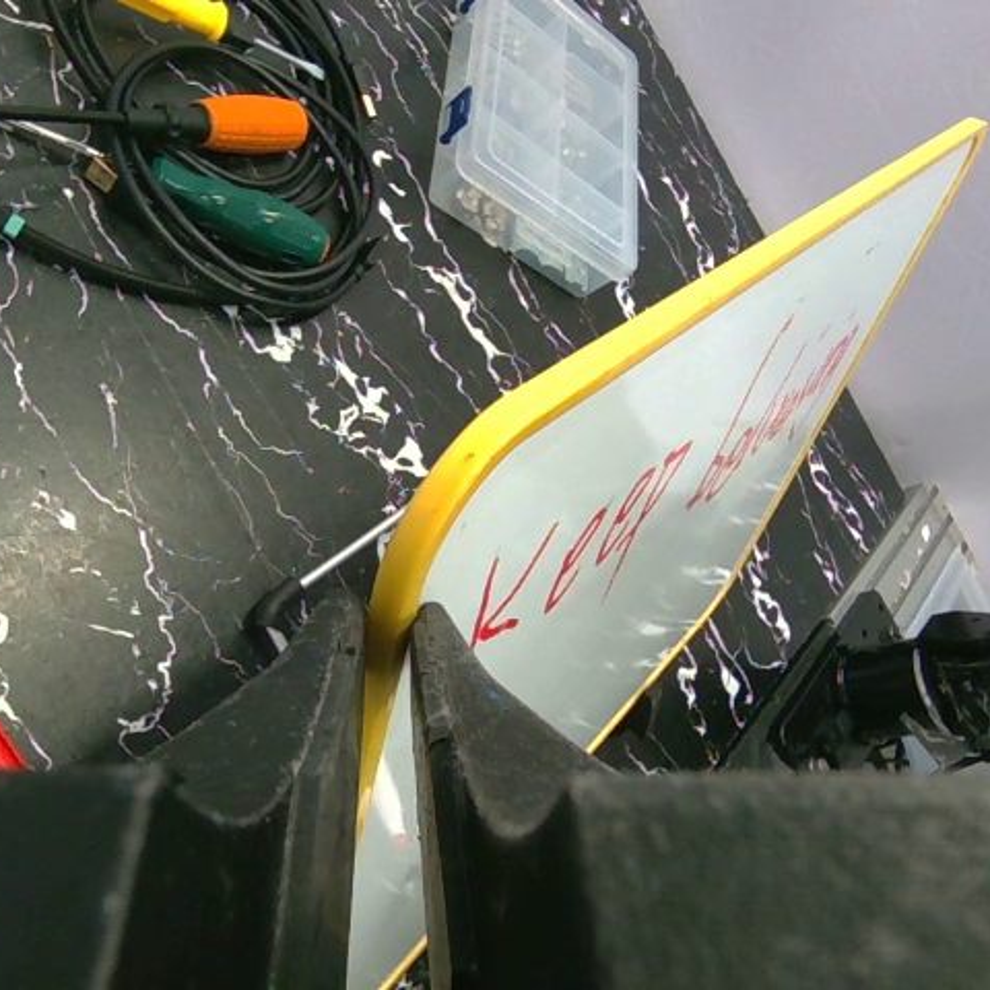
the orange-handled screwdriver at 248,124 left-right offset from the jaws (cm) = left 7
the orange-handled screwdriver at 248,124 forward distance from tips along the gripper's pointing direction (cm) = 32
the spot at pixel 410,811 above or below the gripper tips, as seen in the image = below
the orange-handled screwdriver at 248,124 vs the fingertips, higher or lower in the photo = higher
